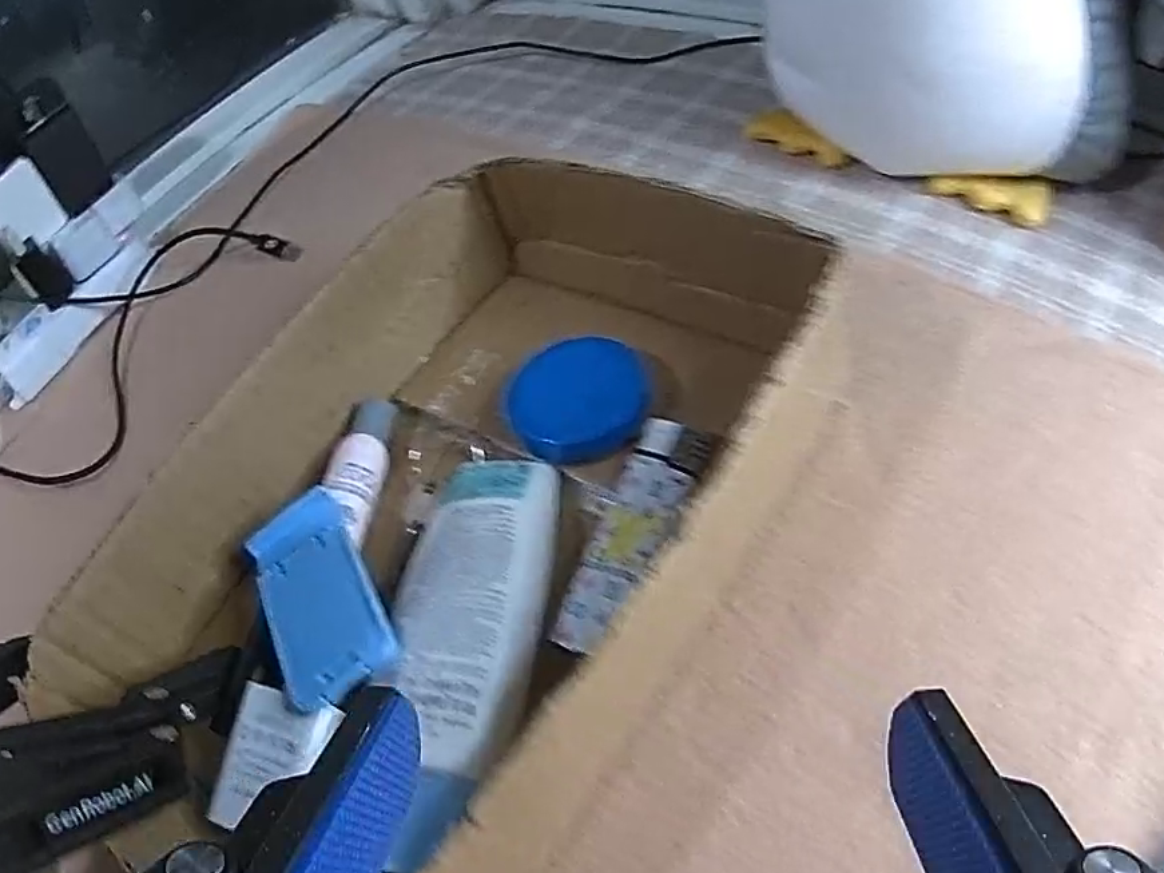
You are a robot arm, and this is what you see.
<question>For the blue lid @ x=576, y=404 to have a larger x coordinate than the small white bottle @ x=353, y=476, which way must the x-axis increase across the image: left or right?</question>
<answer>right</answer>
<question>Which way, left or right in the camera's view, would the blue lid @ x=576, y=404 move if kicked on the side turned away from the small white bottle @ x=353, y=476?</question>
<answer>left</answer>
